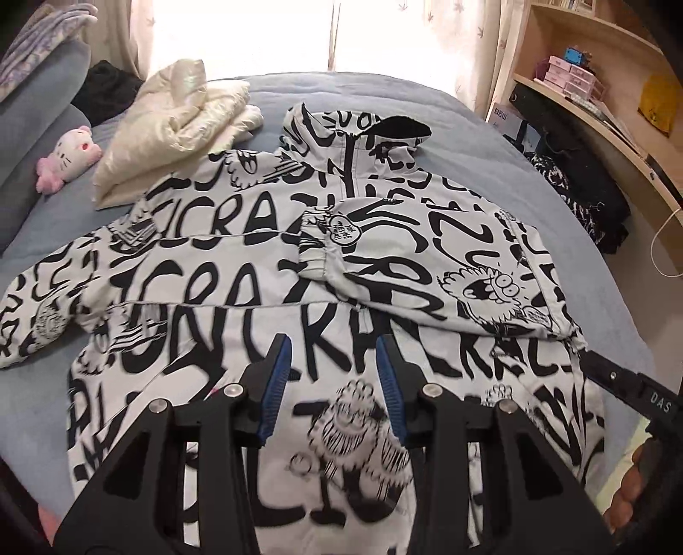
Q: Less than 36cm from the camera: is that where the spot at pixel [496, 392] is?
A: Yes
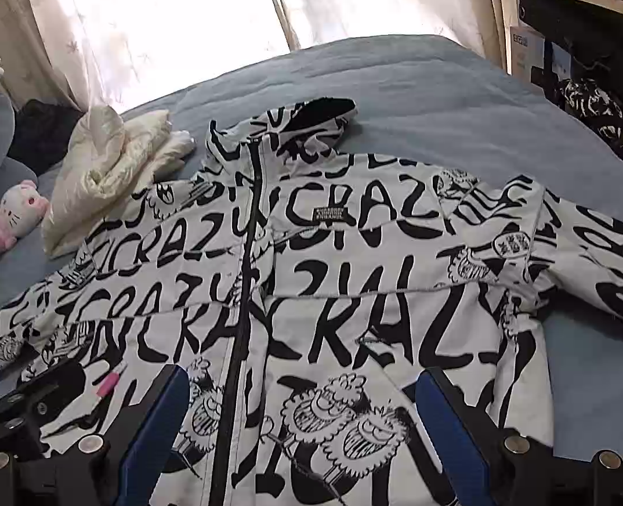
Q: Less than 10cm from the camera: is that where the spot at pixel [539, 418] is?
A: No
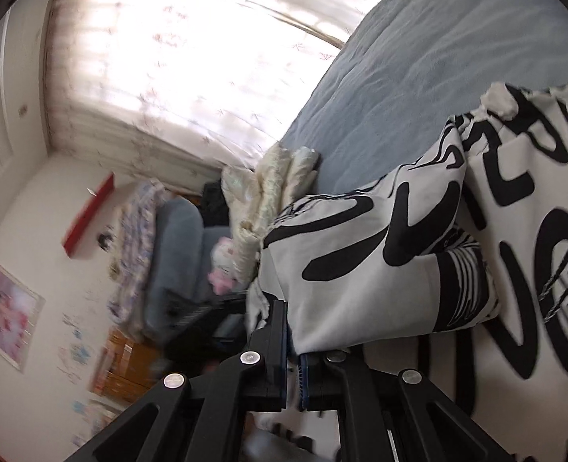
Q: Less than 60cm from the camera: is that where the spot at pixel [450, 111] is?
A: Yes
